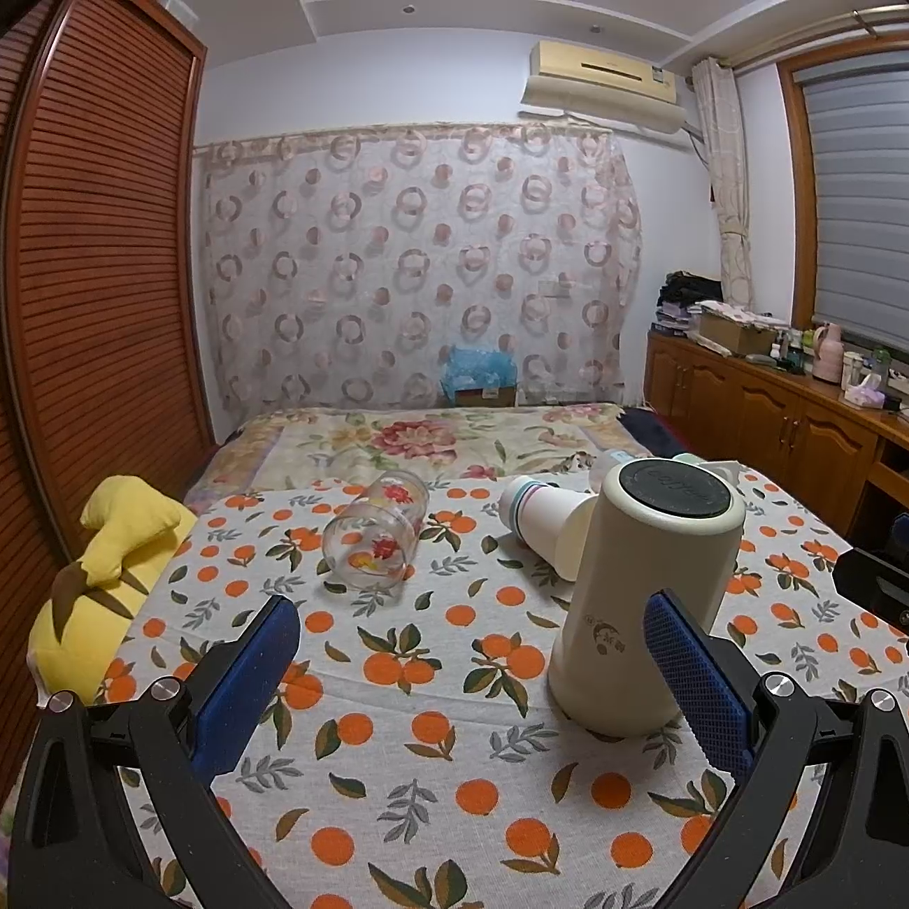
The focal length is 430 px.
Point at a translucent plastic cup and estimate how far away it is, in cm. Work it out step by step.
Position in the image: (370, 541)
Opposite edges: (353, 501), (410, 563)
Span in the image = sqrt((410 - 353)**2 + (563 - 501)**2) = 84 px
True span ~ 6.2 cm
Distance = focal length * true span / span in the image = 430 * 6.2 / 84 = 31.7 cm
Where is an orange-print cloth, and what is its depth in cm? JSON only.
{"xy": [412, 740], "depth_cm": 20.1}
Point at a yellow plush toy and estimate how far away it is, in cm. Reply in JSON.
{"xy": [129, 544], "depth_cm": 43.8}
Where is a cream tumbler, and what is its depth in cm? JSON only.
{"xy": [666, 525], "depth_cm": 15.4}
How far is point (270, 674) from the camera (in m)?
0.09
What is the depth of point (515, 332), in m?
2.17
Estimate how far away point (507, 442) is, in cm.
130.4
